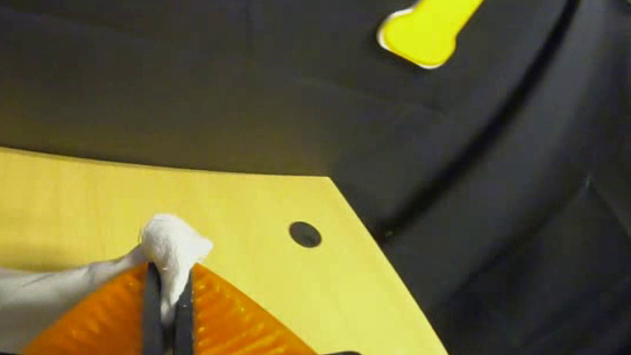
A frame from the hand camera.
Q: Taking depth into account, what's the distance between the spot at 458,164 and the spot at 165,109?
A: 22.6 inches
Q: How much further from the camera does the spot at 484,63 appear to be than the spot at 248,69?
A: 7.5 inches
Q: Which would the camera see as farther away: the spot at 165,109 or the spot at 304,268?
A: The spot at 304,268
